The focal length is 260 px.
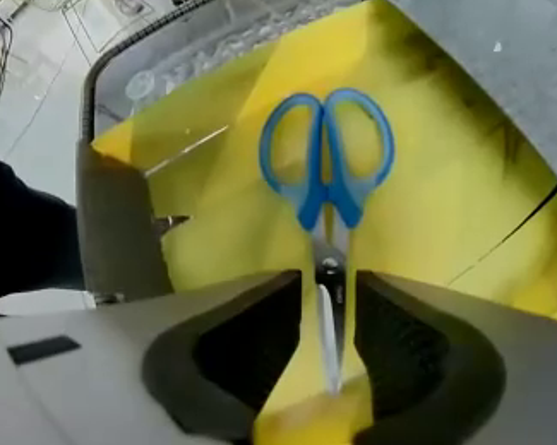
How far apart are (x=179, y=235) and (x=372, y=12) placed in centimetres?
16.7

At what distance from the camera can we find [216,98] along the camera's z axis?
13.0cm

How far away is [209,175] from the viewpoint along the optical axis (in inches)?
5.90

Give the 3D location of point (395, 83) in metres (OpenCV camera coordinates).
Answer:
(0.065, -0.078, 0.121)

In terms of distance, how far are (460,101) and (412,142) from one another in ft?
0.132

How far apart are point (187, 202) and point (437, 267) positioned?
141 mm

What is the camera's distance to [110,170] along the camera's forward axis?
138mm

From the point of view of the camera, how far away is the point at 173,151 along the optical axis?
15.4 centimetres

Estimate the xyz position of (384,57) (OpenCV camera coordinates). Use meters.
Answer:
(0.061, -0.096, 0.122)

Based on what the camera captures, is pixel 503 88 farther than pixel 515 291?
No

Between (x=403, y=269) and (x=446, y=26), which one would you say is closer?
(x=446, y=26)

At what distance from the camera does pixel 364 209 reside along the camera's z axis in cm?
12.2

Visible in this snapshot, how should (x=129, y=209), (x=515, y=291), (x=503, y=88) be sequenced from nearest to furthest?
(x=503, y=88) < (x=515, y=291) < (x=129, y=209)

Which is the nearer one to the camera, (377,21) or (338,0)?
(377,21)

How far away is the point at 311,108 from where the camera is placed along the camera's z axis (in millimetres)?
132

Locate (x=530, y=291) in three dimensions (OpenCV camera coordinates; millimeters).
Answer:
(120, 45, 95)

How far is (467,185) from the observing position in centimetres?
11.0

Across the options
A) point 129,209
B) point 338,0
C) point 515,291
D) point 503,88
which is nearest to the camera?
point 503,88

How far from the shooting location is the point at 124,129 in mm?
131

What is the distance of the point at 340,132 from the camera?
4.93 inches

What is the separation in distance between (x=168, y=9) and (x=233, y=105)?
1.235 metres

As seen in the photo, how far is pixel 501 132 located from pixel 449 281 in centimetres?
8.8

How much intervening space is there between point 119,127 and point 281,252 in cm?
11.1
